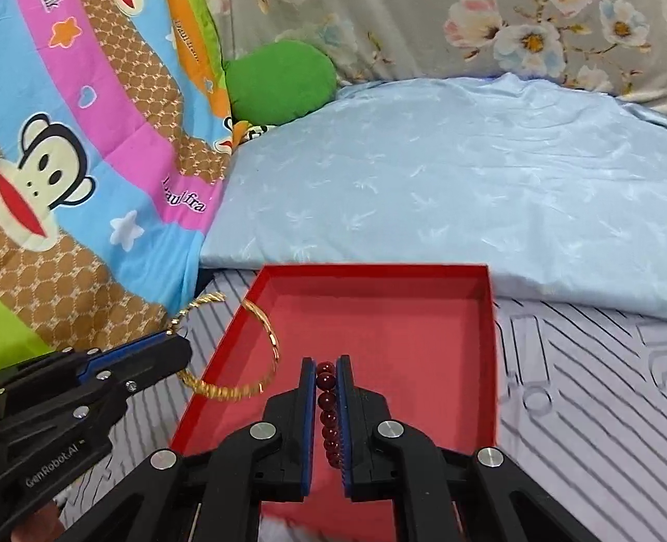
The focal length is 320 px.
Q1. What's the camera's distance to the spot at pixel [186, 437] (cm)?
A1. ~22.8 centimeters

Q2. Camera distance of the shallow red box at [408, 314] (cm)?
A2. ~31.6 centimeters

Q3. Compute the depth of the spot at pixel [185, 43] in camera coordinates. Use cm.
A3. ~59.7 centimeters

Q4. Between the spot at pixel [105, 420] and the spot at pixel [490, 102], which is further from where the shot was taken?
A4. the spot at pixel [490, 102]

